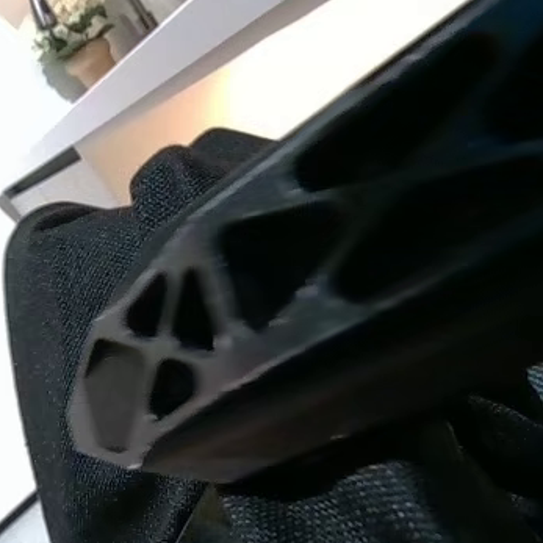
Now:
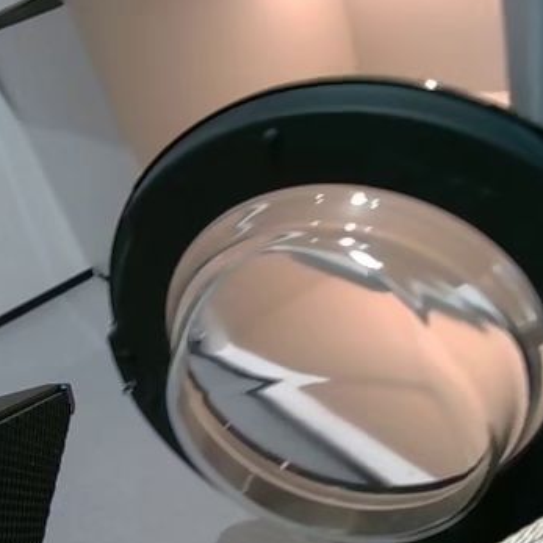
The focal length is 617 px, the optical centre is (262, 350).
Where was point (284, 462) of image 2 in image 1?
out of view
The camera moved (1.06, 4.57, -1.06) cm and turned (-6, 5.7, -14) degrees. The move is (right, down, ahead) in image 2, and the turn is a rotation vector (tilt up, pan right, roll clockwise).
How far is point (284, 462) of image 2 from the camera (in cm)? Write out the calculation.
Same point in image 1: out of view, so can't triangulate
Depth: about 46.0 cm
